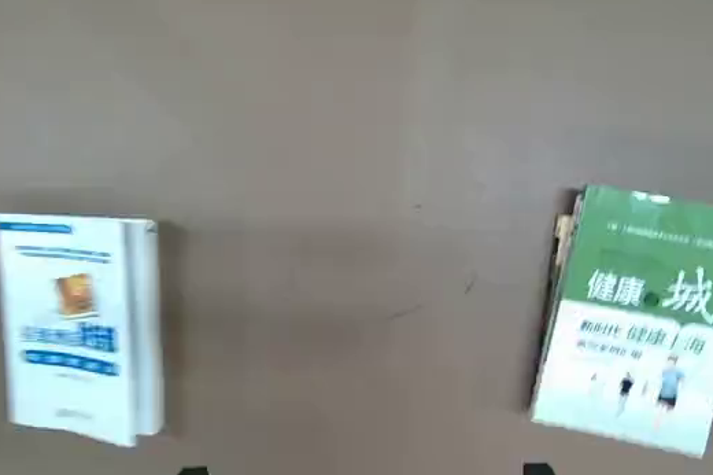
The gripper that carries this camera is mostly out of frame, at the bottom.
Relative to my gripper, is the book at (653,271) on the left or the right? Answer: Right.
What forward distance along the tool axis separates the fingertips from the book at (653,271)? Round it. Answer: 0.36 m ahead.
